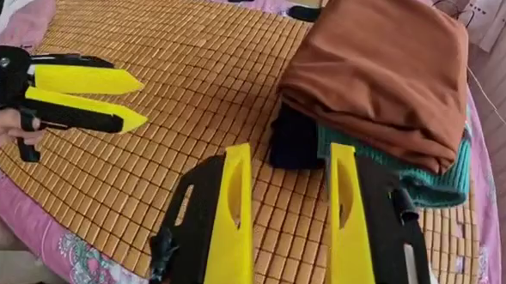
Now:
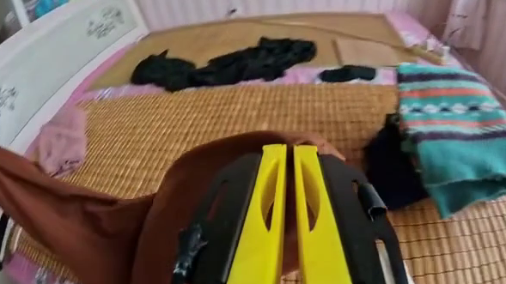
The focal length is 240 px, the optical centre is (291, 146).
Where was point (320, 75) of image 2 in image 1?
[289, 10]
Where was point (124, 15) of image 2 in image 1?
out of view
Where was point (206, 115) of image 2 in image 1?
[156, 21]
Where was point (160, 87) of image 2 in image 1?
out of view
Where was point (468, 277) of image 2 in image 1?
out of view
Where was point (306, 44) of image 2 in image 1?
out of view
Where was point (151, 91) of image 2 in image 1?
out of view
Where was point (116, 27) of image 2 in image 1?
out of view
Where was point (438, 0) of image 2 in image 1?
out of view
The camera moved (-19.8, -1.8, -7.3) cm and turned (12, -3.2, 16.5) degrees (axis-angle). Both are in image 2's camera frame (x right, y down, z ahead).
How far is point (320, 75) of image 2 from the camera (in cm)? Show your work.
In image 1: (289, 10)
Lens distortion: too large to triangulate
Depth ≈ 97.5 cm
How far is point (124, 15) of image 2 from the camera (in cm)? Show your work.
In image 1: out of view, so can't triangulate
Depth ≈ 149.1 cm
